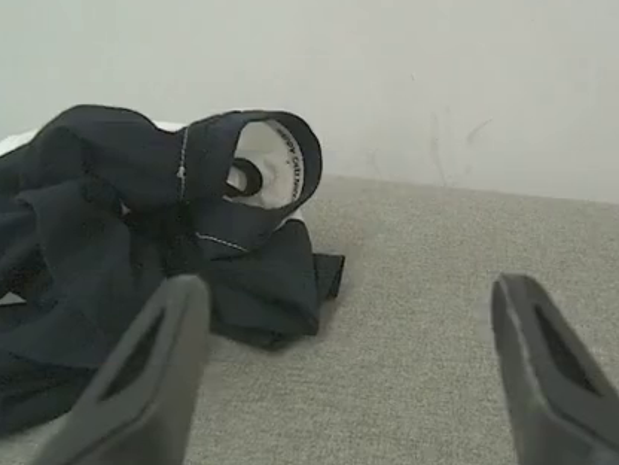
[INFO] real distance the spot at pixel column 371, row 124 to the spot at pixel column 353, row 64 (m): 0.057
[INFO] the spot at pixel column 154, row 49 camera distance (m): 0.691
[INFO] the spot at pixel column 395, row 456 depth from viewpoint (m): 0.292
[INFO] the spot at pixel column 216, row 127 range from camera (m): 0.325
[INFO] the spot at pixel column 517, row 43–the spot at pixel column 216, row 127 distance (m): 0.362
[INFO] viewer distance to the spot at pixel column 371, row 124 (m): 0.669
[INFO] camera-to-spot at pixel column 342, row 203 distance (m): 0.494
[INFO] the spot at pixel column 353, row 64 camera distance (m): 0.646
